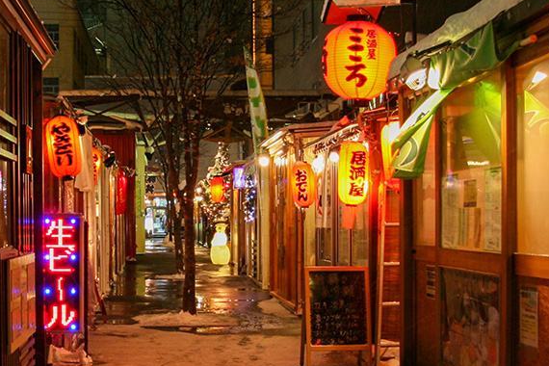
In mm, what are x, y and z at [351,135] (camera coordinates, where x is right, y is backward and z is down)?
(1243, -11423, -761)

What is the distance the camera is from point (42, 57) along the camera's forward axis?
8.53m

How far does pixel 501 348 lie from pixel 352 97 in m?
5.13

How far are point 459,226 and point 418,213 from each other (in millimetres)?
1331

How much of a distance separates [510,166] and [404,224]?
2793 millimetres

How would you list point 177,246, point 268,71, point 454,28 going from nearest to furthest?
point 454,28, point 177,246, point 268,71

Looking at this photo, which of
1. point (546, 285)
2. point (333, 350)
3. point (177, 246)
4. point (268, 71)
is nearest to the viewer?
point (546, 285)

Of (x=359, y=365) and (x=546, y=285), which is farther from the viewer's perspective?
(x=359, y=365)

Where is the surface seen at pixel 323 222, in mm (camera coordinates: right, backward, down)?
(997, -14307, 799)

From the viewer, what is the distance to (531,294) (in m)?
5.72

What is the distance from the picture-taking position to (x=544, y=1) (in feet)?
17.1

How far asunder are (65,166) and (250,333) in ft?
14.8

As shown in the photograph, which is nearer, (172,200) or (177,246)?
(177,246)

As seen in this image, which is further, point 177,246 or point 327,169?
point 177,246

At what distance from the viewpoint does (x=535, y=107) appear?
5854mm

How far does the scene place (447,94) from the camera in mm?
6952

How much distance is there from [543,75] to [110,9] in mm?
15009

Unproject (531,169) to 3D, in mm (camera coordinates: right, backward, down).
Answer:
(2195, -5934, -120)

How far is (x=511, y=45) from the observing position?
5908 millimetres

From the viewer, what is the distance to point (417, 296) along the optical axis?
8477 millimetres

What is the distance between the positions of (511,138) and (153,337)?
8606 millimetres

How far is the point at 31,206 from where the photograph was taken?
25.7 feet

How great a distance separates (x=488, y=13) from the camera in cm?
612
